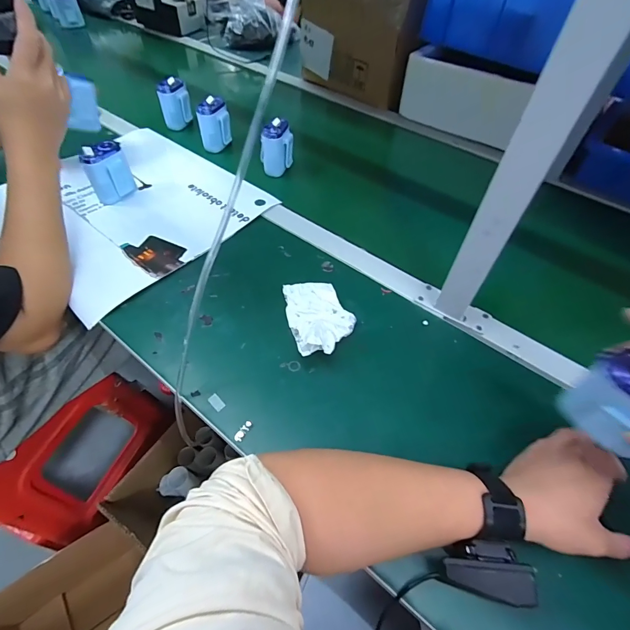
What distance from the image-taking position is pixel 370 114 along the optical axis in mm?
886

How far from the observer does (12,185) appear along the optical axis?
1.430ft

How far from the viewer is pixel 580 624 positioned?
33.8 centimetres

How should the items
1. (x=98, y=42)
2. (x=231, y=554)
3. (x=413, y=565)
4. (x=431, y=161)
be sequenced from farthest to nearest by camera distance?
(x=98, y=42), (x=431, y=161), (x=413, y=565), (x=231, y=554)

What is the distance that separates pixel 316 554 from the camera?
0.279 m

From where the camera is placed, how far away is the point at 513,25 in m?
0.655

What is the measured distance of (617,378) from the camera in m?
0.260

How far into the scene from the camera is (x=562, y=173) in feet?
2.274

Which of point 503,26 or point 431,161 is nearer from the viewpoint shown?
point 503,26

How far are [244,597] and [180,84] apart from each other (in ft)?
2.852

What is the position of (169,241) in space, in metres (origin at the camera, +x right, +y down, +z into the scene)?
(-0.229, -0.116, 0.562)

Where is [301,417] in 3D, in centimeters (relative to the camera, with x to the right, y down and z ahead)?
(-1.6, 12.0, 42.2)

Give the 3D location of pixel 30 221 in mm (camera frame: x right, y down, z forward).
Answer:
(-356, -117, 448)

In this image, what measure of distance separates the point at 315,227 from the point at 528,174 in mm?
336

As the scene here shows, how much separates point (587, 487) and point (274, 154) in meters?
0.639

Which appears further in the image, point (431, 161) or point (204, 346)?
point (431, 161)

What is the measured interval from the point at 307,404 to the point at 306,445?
0.046 metres

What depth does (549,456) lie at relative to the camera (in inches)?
13.45

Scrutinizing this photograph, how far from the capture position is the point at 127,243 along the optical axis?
1.818ft

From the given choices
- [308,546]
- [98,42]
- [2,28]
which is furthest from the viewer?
[98,42]

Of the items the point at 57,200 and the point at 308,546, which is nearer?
the point at 308,546

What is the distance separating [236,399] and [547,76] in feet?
1.346

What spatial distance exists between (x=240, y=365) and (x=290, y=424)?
0.094 meters
